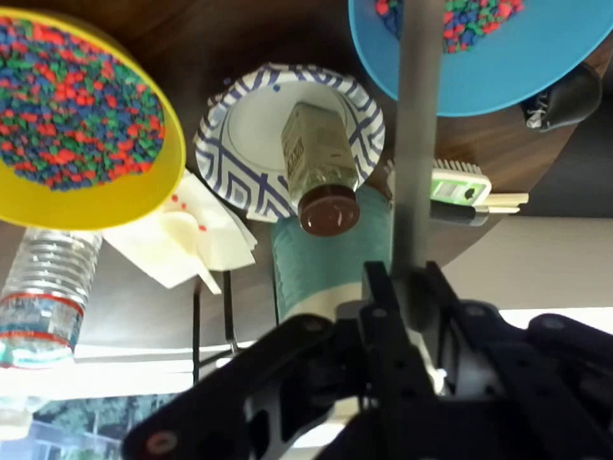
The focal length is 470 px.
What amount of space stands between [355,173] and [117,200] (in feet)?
0.627

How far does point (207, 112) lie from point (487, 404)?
0.293 metres

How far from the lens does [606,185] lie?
1189 mm

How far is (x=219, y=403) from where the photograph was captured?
9.3cm

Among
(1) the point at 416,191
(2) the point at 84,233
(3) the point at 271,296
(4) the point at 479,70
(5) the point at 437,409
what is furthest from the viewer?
(3) the point at 271,296

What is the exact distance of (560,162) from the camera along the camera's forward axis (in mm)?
1107

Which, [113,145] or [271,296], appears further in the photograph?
[271,296]

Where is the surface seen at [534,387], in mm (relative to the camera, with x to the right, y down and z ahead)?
(44, 31, 90)

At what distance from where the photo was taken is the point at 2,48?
0.284 m

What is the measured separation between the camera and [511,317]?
1090mm

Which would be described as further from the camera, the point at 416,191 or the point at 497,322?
the point at 416,191

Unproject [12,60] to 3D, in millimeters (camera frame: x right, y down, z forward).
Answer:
(-180, -104, 293)

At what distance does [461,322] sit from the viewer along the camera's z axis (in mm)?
123

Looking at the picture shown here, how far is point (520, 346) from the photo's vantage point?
10.3 centimetres

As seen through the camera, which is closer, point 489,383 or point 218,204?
point 489,383

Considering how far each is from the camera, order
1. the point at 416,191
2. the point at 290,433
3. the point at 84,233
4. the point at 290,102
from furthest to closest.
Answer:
the point at 84,233 > the point at 290,102 > the point at 416,191 > the point at 290,433

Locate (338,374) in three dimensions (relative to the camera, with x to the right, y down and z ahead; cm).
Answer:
(0.8, 3.7, 12.0)

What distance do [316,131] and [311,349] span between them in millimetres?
263

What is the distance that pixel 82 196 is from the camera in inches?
15.14

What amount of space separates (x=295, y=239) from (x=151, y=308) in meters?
0.263

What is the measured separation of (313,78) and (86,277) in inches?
10.32

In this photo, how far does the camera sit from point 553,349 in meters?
0.112

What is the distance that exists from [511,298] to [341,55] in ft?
3.064
